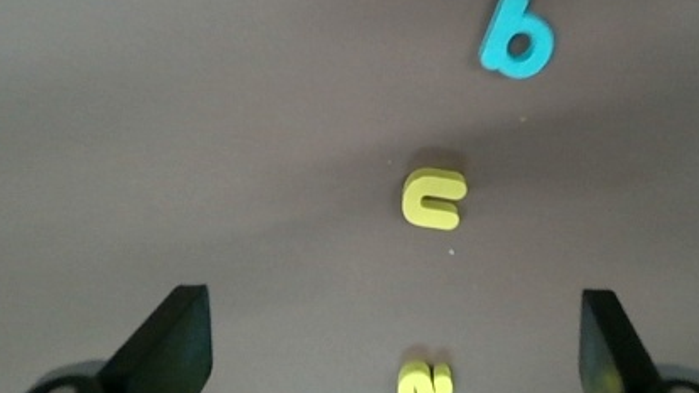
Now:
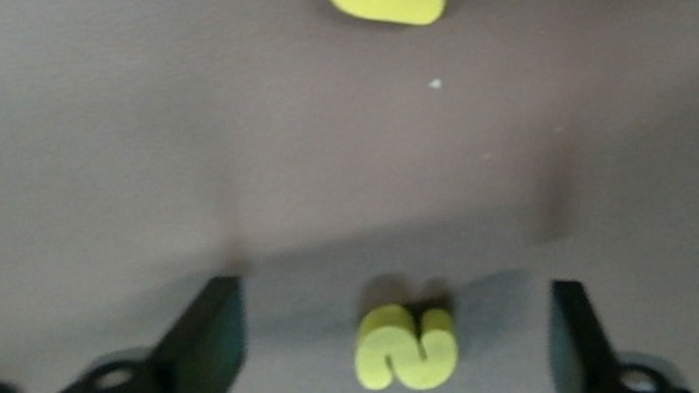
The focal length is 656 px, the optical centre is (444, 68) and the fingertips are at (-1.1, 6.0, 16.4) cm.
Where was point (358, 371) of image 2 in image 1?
out of view
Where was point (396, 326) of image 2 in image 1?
[419, 372]
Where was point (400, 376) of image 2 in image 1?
out of view
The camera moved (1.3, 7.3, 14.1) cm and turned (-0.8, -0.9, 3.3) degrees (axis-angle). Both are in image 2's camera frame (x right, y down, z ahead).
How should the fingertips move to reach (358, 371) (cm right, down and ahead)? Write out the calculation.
In image 1: out of view, so can't triangulate
Depth by eye ≈ 16.0 cm
Right of the camera = (x - centre x) * depth / focal length = (358 - 444) * 16.0 / 656 = -2.1 cm
Down from the camera = (y - centre y) * depth / focal length = (371 - 68) * 16.0 / 656 = 7.4 cm
Offset = (right, down, depth) - fingertips = (-2.1, 7.4, 16.0) - (-1.1, 6.0, 16.4) = (-1.0, 1.4, -0.4) cm
Between the fingers? maybe
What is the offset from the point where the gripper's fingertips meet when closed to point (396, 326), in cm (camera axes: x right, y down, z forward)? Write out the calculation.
In image 1: (419, 372)
Lens distortion: small
Without the rotation = (419, 372) rotated by (0.8, 0.9, -3.3) degrees = (447, 362)
Parallax in x = 447 - 396 = 51 px
Pixels from centre = 447 - 444 = 3 px
Depth = (focal length * move right - pixels from centre * move ahead) / parallax = (656 * 1.3 - 3 * 14.1) / 51 = (852.8 - 42.3) / 51 = 810.5 / 51 = 15.9 cm
Right of the camera = (x - centre x) * depth / focal length = (396 - 444) * 15.9 / 656 = -1.2 cm
Down from the camera = (y - centre y) * depth / focal length = (326 - 68) * 15.9 / 656 = 6.3 cm
Offset = (right, down, depth) - fingertips = (-1.2, 6.3, 15.9) - (-1.1, 6.0, 16.4) = (-0.1, 0.3, -0.5) cm
Between the fingers? yes
